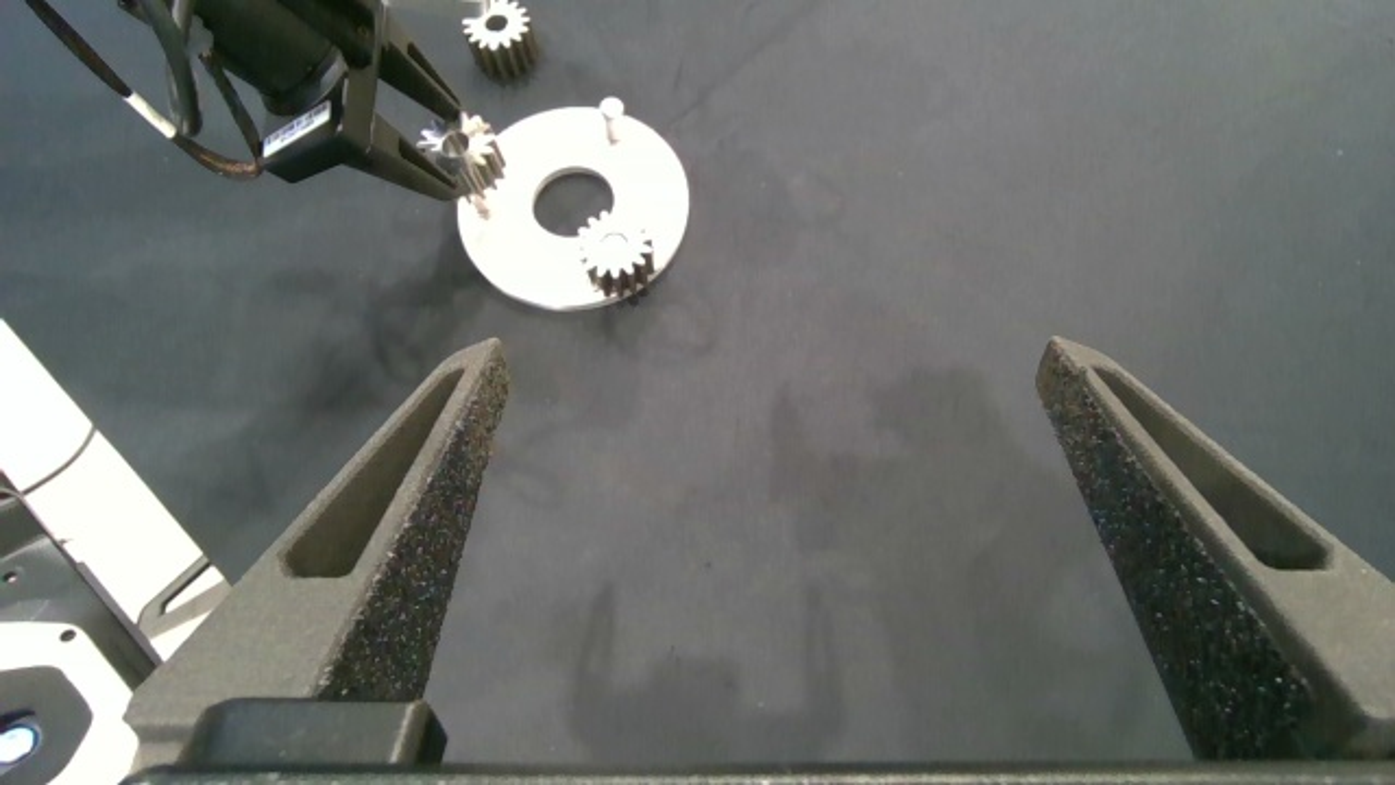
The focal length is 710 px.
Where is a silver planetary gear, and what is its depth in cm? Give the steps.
Pixel: (617, 247)
Endpoints: (615, 221), (615, 295)
Size in the image = 295 - 221 = 74 px
Actual size ≈ 4.2 cm
Distance from the camera = focal length * actual size / size in the image = 710 * 4.2 / 74 = 40.3 cm
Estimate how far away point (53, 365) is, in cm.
40.7
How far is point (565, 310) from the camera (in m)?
0.409
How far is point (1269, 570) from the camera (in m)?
0.076
